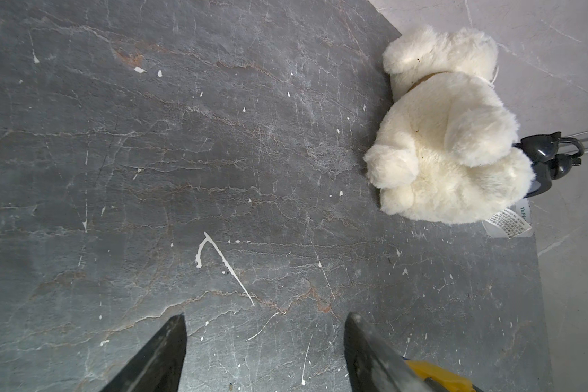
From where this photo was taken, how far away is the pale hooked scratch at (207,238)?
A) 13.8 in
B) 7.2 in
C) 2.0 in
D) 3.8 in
B) 7.2 in
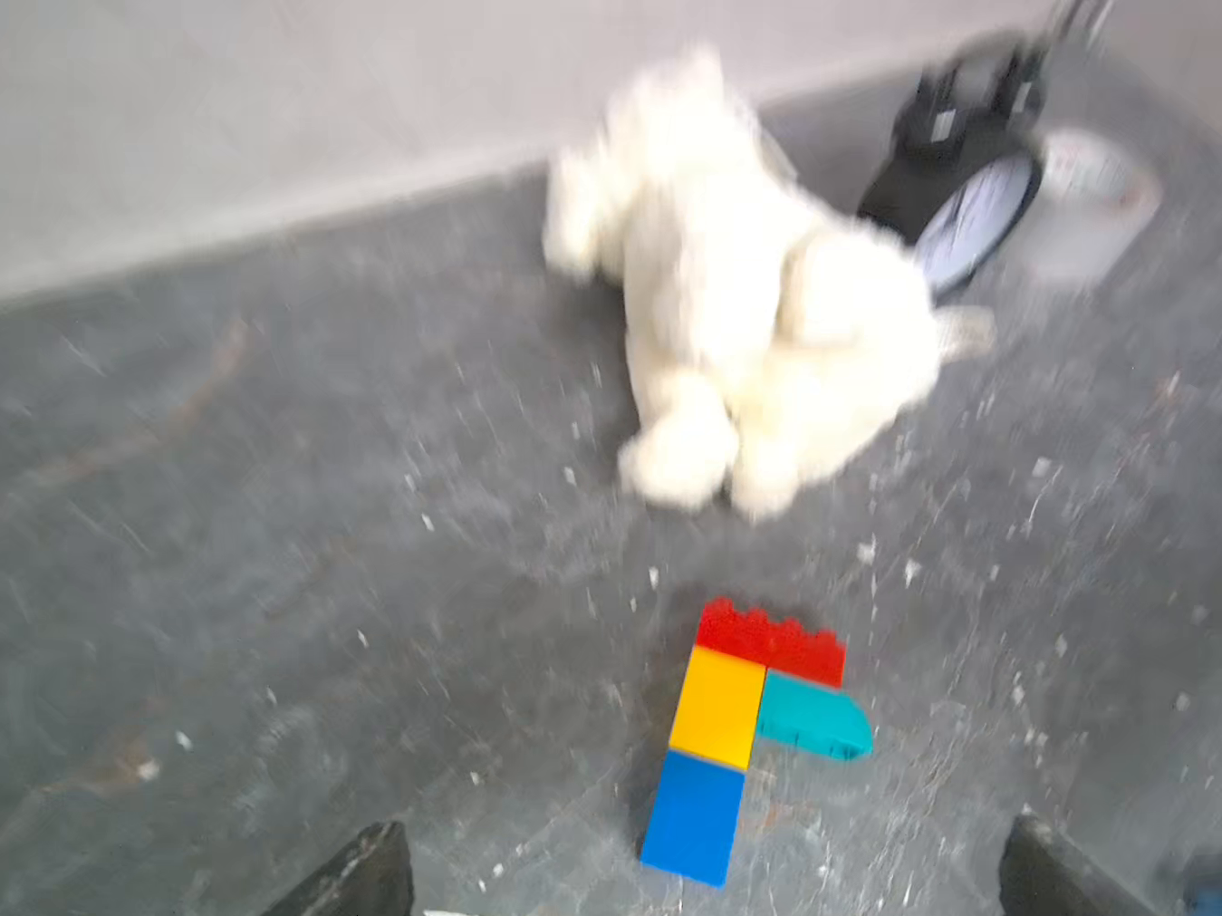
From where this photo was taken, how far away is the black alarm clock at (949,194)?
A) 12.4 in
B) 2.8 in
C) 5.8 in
A) 12.4 in
